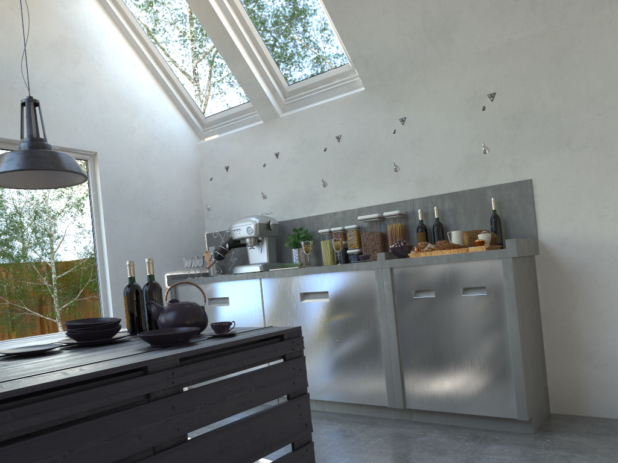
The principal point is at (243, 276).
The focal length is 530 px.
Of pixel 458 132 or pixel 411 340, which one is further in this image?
pixel 458 132

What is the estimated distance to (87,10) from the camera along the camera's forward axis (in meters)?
4.28

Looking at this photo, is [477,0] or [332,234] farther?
[332,234]

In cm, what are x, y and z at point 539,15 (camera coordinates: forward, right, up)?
(317, 179, 157)

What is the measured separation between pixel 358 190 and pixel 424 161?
0.54m

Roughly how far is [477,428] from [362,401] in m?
0.73

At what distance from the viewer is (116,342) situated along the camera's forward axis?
2177 millimetres

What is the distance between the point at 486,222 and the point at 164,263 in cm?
263

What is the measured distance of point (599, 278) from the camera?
3115 millimetres

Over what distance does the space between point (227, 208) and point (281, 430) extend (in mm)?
3202

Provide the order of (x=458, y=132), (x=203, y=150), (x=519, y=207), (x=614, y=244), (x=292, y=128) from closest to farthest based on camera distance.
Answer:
(x=614, y=244), (x=519, y=207), (x=458, y=132), (x=292, y=128), (x=203, y=150)

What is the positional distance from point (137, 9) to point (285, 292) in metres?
2.68

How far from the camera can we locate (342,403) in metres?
3.74

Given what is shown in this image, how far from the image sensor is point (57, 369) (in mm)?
1564

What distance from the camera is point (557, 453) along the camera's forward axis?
264 cm

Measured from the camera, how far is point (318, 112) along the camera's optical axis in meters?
4.27

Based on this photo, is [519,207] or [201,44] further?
[201,44]

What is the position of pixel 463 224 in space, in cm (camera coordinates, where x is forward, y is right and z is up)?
(358, 150, 35)

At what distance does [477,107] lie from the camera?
349cm

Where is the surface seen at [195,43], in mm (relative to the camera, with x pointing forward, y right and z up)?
(4467, -385, 1972)

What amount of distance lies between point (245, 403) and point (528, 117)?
8.89ft

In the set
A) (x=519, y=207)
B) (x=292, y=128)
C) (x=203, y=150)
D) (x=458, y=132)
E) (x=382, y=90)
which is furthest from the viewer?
(x=203, y=150)

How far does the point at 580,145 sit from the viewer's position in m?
3.14
